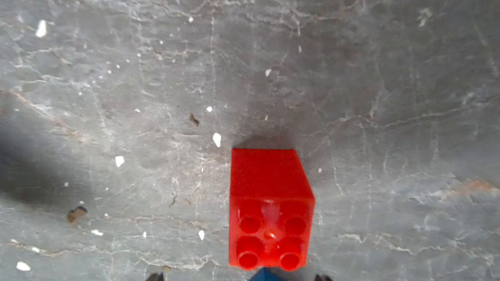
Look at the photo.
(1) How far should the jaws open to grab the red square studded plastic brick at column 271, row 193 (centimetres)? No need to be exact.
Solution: My estimate is 3 cm.
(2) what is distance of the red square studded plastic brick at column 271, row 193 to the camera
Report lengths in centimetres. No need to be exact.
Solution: Its depth is about 10 cm.
